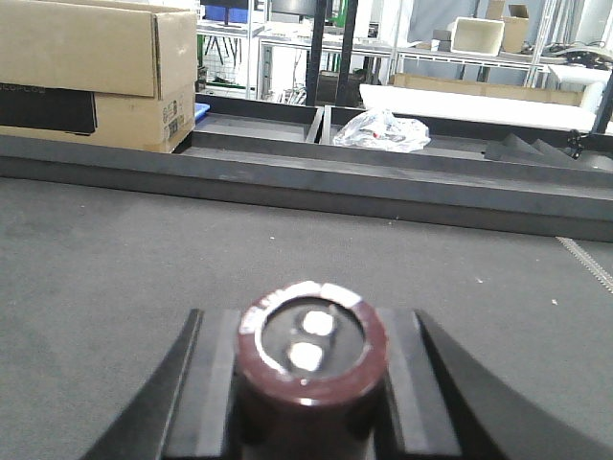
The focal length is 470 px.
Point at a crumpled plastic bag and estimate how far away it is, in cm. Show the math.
Pixel: (383, 130)
Edges: (344, 125), (428, 134)
Apparent size = sqrt((428 - 344)^2 + (134 - 125)^2) = 84 px
True size: about 26.7 cm
Distance from the camera = focal length * true size / apparent size = 470 * 26.7 / 84 = 149.4 cm
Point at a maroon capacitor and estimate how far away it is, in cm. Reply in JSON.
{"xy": [311, 339], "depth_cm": 9.0}
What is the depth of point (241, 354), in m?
0.088
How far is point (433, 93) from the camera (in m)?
2.247
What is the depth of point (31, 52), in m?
0.754
